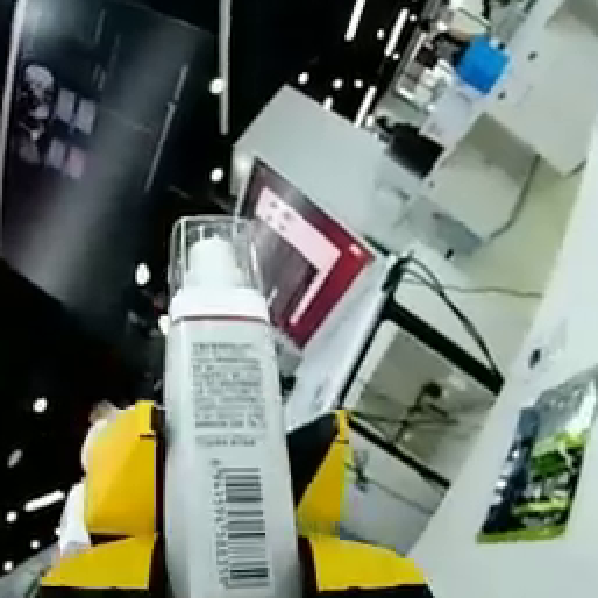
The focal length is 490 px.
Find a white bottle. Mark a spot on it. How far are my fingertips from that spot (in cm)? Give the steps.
Where the fingertips would meet: at (272, 527), depth ≈ 12.8 cm
White bottle: at (229, 452), depth ≈ 10.9 cm
Forward = object depth - fingertip depth = 10.9 - 12.8 = -1.9 cm
Right of the fingertips ≈ -1.2 cm
Down from the fingertips ≈ -2.7 cm
Total distance = sqrt(forward^2 + right^2 + down^2) = sqrt((-1.9)^2 + (-1.2)^2 + (-2.7)^2) = 3.5 cm
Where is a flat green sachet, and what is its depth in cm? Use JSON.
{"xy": [543, 457], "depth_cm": 34.3}
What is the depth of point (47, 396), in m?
4.333
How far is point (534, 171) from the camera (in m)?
3.307
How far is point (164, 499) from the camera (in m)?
0.109
